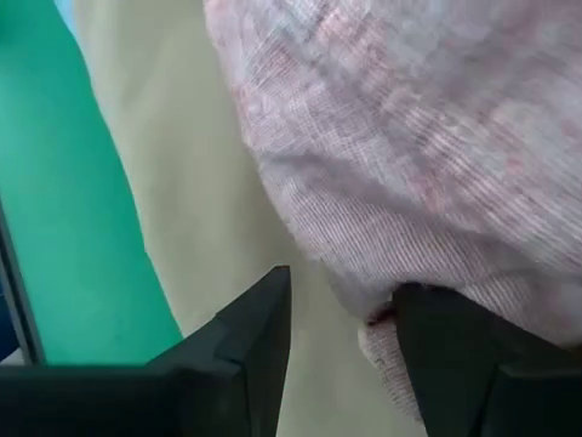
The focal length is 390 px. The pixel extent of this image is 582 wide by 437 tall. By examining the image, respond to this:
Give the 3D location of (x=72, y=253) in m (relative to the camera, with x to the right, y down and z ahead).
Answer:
(-0.159, 0.025, 0.293)

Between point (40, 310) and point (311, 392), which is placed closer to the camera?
point (311, 392)

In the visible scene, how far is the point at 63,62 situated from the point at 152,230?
194mm

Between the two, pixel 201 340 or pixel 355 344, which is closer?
pixel 201 340

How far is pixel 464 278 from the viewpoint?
8.7cm

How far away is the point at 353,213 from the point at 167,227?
102 millimetres

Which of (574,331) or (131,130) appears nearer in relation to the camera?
(574,331)

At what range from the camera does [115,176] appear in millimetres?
284

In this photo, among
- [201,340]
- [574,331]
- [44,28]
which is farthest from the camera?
[44,28]

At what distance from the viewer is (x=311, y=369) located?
6.48 inches

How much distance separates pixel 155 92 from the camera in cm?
17.2

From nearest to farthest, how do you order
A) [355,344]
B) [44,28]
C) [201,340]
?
[201,340]
[355,344]
[44,28]

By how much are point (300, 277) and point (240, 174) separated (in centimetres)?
5.0

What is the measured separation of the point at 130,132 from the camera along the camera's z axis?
0.579 feet

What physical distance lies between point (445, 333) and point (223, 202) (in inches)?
4.49

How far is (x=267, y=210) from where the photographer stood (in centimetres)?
16.7

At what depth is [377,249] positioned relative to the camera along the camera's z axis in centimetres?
9.5

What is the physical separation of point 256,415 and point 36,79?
0.32m

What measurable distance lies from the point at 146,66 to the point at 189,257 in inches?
3.35

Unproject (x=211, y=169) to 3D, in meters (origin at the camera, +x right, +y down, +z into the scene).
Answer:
(-0.033, -0.021, 0.169)

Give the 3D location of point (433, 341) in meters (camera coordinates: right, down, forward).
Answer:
(0.031, 0.026, 0.083)

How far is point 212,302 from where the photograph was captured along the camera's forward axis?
0.17 m

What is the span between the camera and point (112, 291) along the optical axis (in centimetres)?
28.8
